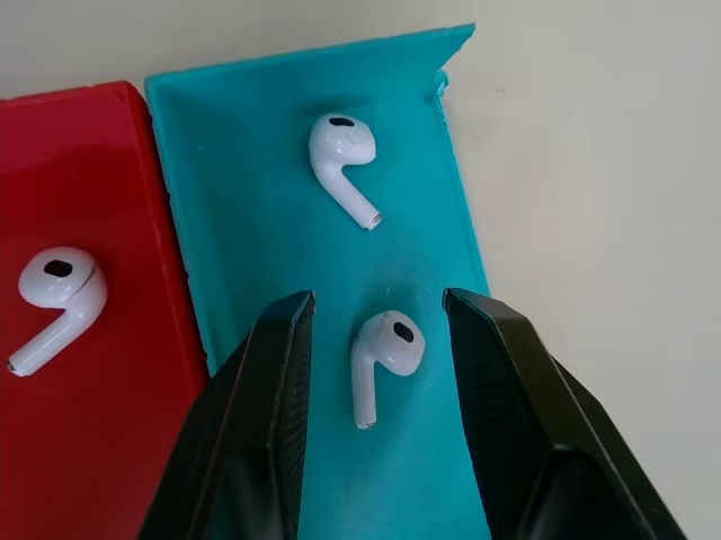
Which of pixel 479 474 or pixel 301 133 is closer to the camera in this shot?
pixel 479 474

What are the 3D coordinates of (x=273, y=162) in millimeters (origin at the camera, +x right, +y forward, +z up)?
(-25, 136, 33)

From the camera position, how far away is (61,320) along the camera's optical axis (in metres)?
0.116

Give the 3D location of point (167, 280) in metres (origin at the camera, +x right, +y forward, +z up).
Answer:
(-0.048, 0.112, -0.003)

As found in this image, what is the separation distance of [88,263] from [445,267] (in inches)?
4.10

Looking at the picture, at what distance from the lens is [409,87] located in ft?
0.456

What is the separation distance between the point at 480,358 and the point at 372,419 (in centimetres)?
5.6

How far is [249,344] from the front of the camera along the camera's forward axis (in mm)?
70

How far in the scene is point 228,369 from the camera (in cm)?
6.8

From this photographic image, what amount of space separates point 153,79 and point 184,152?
2.0 centimetres

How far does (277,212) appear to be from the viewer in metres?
0.135

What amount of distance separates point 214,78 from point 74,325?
0.075m

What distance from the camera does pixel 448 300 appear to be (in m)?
0.097

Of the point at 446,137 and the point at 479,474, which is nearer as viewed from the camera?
the point at 479,474

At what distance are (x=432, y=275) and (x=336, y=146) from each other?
50 mm

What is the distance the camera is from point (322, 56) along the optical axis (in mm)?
113

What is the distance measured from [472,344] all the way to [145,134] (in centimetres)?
9.5

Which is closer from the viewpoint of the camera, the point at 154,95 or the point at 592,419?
the point at 592,419

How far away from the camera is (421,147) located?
145mm

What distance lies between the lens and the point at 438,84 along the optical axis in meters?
0.142

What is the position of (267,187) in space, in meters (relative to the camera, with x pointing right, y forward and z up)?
(-0.027, 0.135, 0.025)
